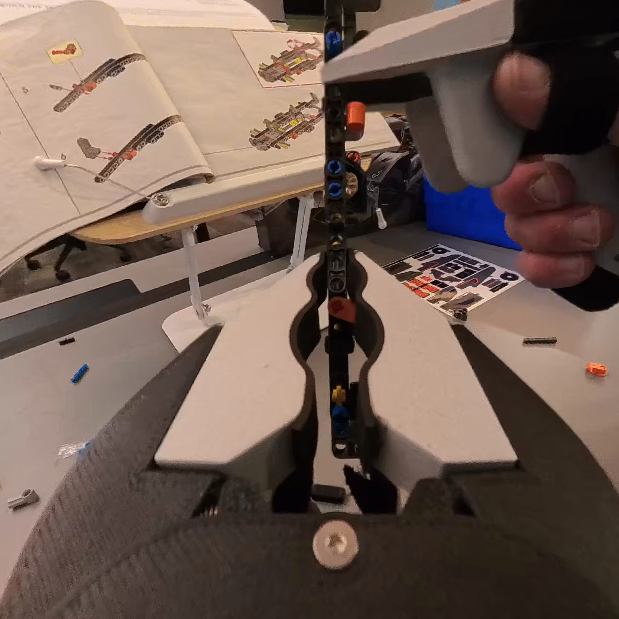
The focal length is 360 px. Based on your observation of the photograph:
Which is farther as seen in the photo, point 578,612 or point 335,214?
point 335,214

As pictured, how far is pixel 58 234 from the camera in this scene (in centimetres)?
28.8

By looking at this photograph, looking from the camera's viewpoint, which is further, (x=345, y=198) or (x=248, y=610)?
(x=345, y=198)

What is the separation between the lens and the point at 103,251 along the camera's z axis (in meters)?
2.68

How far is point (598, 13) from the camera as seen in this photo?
0.10 meters

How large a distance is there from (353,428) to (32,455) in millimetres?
331

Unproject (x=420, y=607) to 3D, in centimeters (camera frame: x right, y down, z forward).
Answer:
(1.4, 3.6, 4.4)

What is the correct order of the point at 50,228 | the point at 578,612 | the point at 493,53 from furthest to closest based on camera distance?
the point at 50,228
the point at 493,53
the point at 578,612

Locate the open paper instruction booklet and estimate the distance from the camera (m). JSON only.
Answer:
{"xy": [46, 122], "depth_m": 0.303}

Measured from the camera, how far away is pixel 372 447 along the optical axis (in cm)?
7.2

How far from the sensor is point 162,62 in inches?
14.13

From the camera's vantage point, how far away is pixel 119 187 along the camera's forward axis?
299 millimetres

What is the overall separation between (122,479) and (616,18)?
0.17 m

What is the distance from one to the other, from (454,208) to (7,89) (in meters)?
0.56

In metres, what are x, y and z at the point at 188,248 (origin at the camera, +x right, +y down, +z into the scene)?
(-0.119, -0.063, 0.371)

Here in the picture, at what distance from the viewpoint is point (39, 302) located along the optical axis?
1.903ft

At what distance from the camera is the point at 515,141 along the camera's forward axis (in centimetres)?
12.6

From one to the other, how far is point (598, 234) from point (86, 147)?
0.35 m
